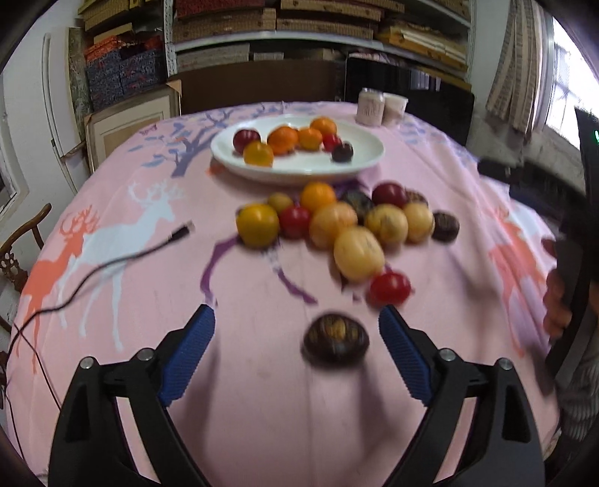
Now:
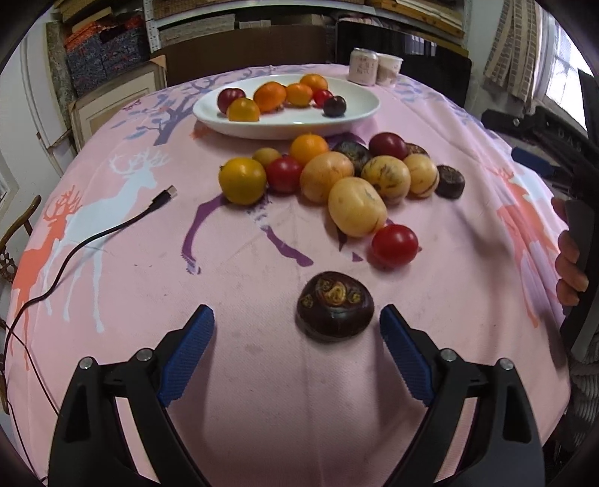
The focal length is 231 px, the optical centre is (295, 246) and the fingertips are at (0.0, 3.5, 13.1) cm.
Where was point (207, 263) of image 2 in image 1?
[223, 297]
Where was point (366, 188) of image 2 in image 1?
[367, 238]
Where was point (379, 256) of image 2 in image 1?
[376, 299]
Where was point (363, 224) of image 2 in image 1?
[363, 270]
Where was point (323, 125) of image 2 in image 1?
[331, 175]
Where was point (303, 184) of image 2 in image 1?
[312, 231]
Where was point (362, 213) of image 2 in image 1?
[363, 261]
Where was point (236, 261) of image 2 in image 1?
[250, 298]
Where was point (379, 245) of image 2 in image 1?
[376, 290]
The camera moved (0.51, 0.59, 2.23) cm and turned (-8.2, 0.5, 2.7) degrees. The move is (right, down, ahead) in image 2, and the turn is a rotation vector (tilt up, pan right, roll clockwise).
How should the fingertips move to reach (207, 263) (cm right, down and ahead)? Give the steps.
Match in image 1: (223, 297)
Lens distortion: too large to triangulate
Depth ≈ 14.9 cm
Right of the camera ≈ -6.0 cm
Down from the camera ≈ 1.1 cm
Offset = (right, down, depth) − fingertips = (-6.0, 1.1, 14.9) − (0.0, 3.5, 13.1) = (-6.0, -2.4, 1.8) cm
Between the fingers? no
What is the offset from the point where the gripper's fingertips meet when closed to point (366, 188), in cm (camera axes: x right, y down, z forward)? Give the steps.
Match in image 1: (367, 238)
Lens distortion: too large to triangulate
Depth ≈ 14.6 cm
Right of the camera ≈ 4.7 cm
Down from the camera ≈ -3.9 cm
Offset = (right, down, depth) − fingertips = (4.7, -3.9, 14.6) − (0.0, 3.5, 13.1) = (4.7, -7.4, 1.5) cm
Between the fingers? no
